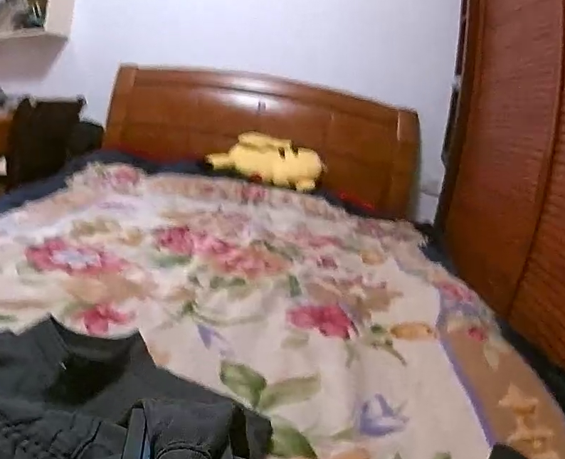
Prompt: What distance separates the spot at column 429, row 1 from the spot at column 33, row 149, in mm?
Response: Best guess: 1890 mm.

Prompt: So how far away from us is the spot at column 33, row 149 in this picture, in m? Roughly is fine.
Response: Maybe 1.59 m.

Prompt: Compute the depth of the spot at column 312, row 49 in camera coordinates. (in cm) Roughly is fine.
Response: Around 209 cm.

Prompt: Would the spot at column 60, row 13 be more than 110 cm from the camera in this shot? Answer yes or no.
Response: yes

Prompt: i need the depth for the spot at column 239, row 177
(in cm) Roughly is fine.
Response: Roughly 196 cm.

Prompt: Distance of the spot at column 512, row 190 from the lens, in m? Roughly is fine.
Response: Roughly 1.23 m.

